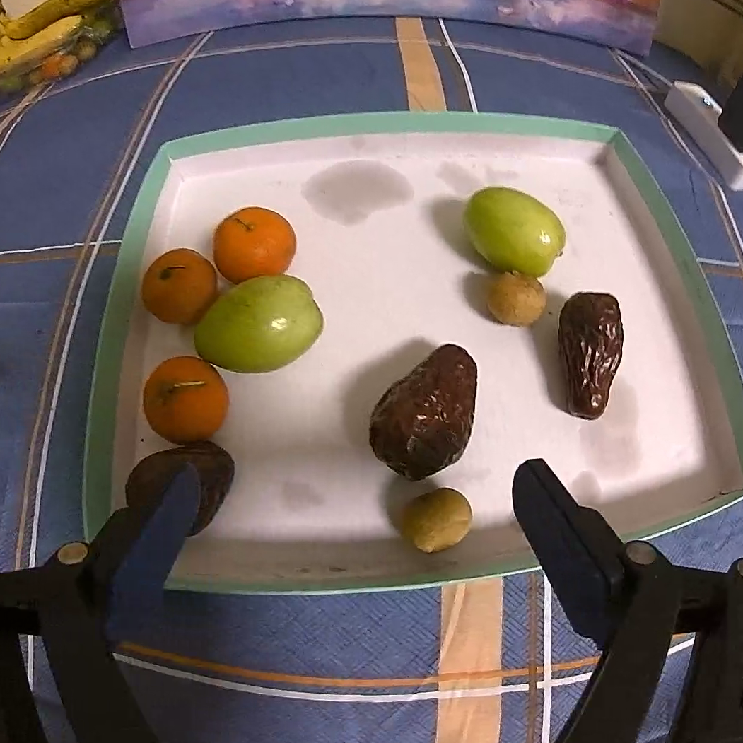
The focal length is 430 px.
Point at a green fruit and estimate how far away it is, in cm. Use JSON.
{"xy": [266, 321], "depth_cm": 15.9}
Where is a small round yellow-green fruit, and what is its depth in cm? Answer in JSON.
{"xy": [435, 522], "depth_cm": 14.4}
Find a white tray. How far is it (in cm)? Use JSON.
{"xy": [372, 193], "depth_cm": 23.0}
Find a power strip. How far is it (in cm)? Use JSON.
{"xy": [691, 116], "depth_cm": 26.1}
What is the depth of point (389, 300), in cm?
20.0
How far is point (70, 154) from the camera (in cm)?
27.0
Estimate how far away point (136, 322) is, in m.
0.19
